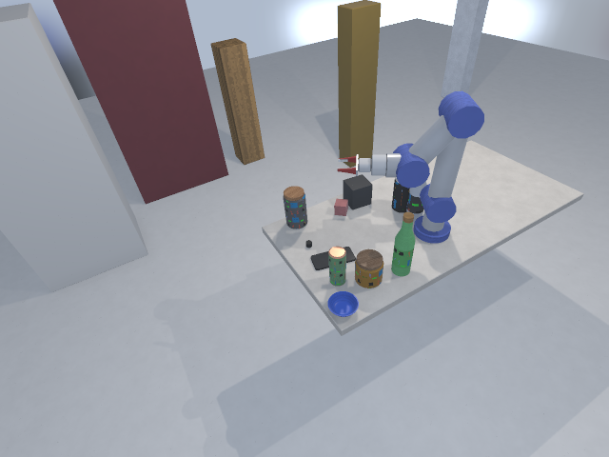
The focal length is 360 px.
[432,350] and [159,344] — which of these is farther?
[159,344]

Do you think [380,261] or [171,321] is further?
[171,321]

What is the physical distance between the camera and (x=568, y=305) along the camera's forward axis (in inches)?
69.15

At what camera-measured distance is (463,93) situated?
1017mm

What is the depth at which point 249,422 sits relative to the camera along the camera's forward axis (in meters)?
1.459

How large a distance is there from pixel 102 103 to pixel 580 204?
3006 millimetres

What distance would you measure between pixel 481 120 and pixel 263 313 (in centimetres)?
132.4

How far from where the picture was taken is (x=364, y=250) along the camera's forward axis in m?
1.136

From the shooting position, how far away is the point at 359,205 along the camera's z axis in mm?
1442

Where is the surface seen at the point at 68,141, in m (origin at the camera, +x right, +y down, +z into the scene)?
(-1.095, -0.403, 1.684)

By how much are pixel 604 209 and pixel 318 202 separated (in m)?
1.778

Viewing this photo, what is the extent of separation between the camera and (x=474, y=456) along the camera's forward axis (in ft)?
4.311

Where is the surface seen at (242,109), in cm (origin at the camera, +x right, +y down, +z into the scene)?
(-46.0, -87.4, 268.3)

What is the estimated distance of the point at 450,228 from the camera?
1279 mm

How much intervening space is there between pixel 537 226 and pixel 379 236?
141.5 cm

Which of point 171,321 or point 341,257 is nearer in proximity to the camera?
point 341,257

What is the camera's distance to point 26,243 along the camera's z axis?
6.036ft
